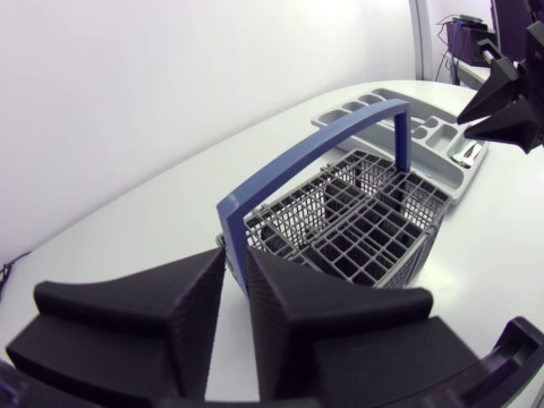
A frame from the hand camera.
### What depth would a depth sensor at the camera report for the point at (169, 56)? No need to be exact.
20 inches

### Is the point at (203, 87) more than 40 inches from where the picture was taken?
no

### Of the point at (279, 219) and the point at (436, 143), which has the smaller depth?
the point at (279, 219)

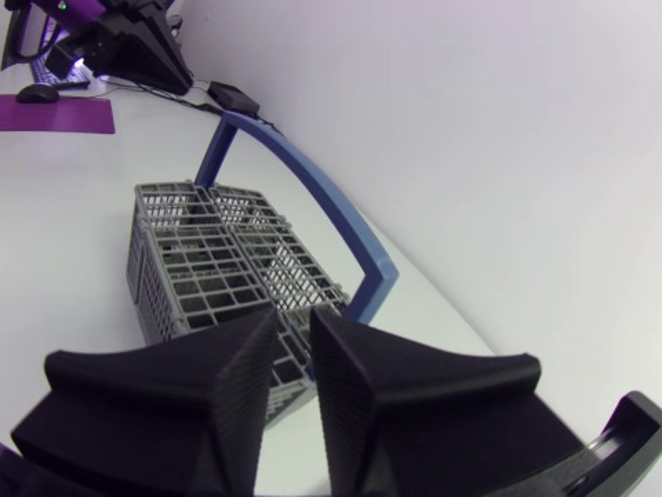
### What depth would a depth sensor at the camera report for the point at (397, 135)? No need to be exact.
28 inches

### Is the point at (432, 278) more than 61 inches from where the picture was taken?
no

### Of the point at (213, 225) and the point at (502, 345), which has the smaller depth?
the point at (213, 225)

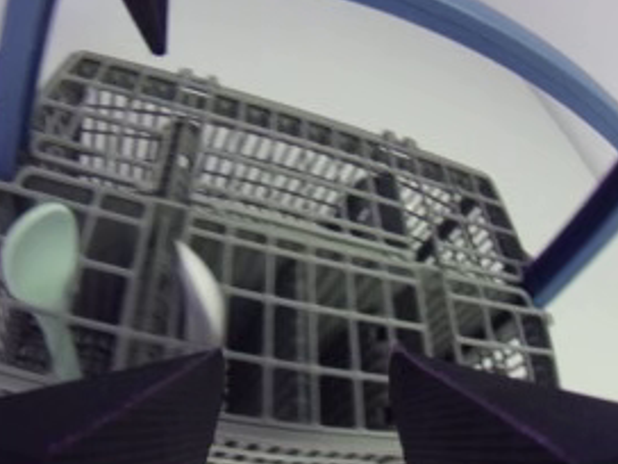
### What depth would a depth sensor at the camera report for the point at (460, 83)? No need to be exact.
24 inches

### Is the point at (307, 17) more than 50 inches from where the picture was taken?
no

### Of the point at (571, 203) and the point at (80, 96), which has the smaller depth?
the point at (80, 96)

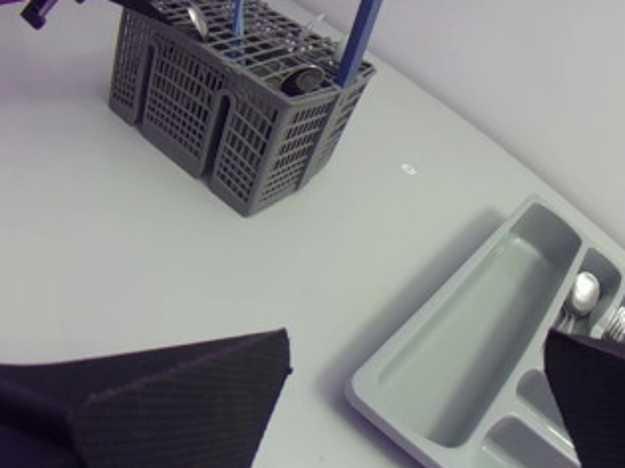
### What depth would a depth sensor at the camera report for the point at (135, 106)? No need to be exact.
16 inches

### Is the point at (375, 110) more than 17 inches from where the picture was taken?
yes

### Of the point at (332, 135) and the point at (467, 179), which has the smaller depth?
the point at (332, 135)

